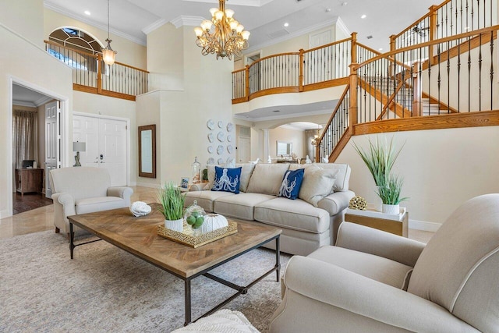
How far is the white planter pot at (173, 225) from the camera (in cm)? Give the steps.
Edges: (164, 225), (183, 225)
Actual span: about 15.2 cm
Span in the image = 183 - 164 = 19 px
Focal length: about 240 px
Depth = focal length * actual span / span in the image = 240 * 15.2 / 19 = 192.0 cm
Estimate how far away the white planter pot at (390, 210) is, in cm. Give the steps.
Edges: (381, 208), (400, 209)
Actual span: about 17.8 cm
Span in the image = sqrt((400 - 381)^2 + (209 - 208)^2) = 19 px
Depth = focal length * actual span / span in the image = 240 * 17.8 / 19 = 224.8 cm
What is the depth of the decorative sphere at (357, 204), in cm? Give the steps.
Edges: (348, 203), (366, 203)
Actual span: about 19.0 cm
Span in the image = 366 - 348 = 18 px
Depth = focal length * actual span / span in the image = 240 * 19.0 / 18 = 253.3 cm
